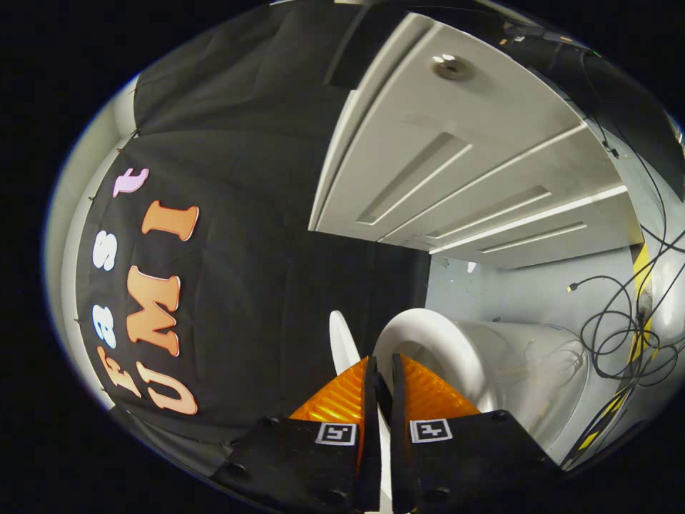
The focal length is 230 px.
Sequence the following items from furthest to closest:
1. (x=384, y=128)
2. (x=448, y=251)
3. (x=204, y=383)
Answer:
1. (x=204, y=383)
2. (x=448, y=251)
3. (x=384, y=128)

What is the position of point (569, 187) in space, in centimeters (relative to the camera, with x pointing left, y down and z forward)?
(-19.7, -7.8, 12.5)

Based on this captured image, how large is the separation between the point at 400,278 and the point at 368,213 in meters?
0.95

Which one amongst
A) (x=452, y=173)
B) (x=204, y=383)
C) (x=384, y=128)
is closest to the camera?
(x=384, y=128)

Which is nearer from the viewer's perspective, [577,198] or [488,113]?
[488,113]

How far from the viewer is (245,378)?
93.5cm

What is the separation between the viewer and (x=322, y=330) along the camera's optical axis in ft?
3.49

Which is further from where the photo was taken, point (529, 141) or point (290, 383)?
point (290, 383)

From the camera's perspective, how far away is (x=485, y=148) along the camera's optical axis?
126 mm

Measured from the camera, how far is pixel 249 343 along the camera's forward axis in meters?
0.95

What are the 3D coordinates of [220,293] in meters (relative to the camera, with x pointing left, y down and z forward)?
(0.543, 0.171, 0.923)

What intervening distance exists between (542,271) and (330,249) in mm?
851

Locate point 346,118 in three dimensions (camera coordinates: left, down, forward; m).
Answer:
(0.002, -0.107, 0.131)

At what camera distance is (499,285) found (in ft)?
2.04

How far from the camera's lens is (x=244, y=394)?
3.037 ft

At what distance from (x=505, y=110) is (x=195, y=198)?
3.775ft

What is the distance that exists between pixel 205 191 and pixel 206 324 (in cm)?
67.7

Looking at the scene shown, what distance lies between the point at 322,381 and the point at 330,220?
107.2 centimetres

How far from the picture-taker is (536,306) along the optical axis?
44.2 cm

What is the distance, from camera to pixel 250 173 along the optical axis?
96.1cm

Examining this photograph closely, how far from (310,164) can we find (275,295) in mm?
702

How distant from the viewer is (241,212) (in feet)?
3.14
